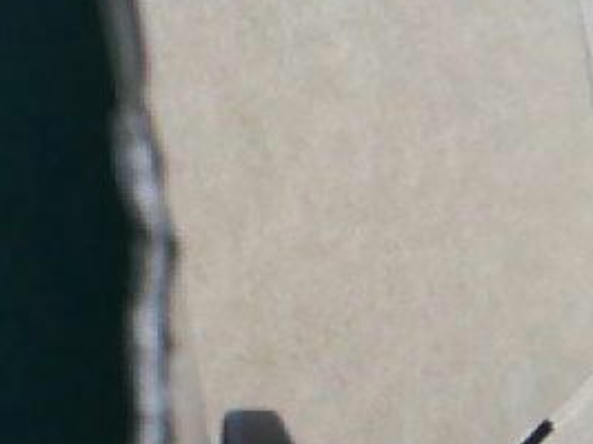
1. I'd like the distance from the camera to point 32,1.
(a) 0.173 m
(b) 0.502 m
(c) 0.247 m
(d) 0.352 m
(c)
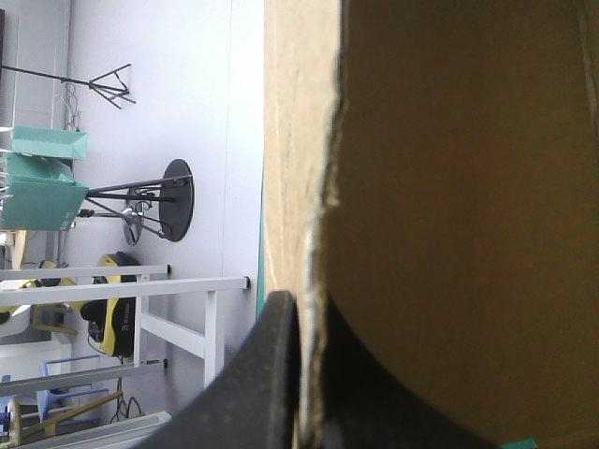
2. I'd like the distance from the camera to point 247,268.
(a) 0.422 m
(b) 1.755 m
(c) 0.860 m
(b)
